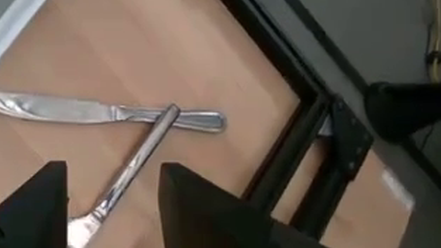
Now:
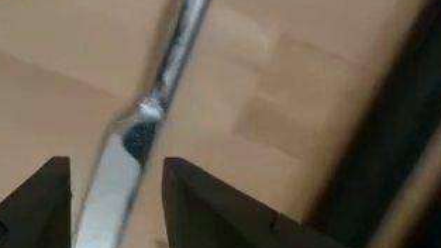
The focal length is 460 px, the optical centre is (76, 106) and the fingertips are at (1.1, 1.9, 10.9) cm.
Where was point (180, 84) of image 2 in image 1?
[112, 209]
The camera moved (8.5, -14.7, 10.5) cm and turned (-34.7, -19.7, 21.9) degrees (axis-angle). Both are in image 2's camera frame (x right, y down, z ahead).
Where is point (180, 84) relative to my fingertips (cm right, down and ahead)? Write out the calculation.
Same point in image 1: (112, 209)
Lens distortion: small
Without the rotation = (112, 209) rotated by (34.7, 19.7, -21.9) degrees = (275, -142)
Parallax in y = -142 − 84 = -226 px
Pixels from centre = -142 − 106 = -248 px
Depth = (focal length × move down − pixels from centre × move ahead) / parallax = (460 × (-14.7) − (-248) × 10.5) / (-226) = (-6762 − (-2604)) / (-226) = -4158 / (-226) = 18.4 cm
Right of the camera = (x − centre x) × depth / focal length = (180 − 76) × 18.4 / 460 = 4.2 cm
Down from the camera = (y − centre y) × depth / focal length = (84 − 106) × 18.4 / 460 = -0.9 cm
From the fingertips = (right, down, depth) − fingertips = (4.2, -0.9, 18.4) − (1.1, 1.9, 10.9) = (3.1, -2.8, 7.5) cm
Would the fingertips close on that exact spot? no
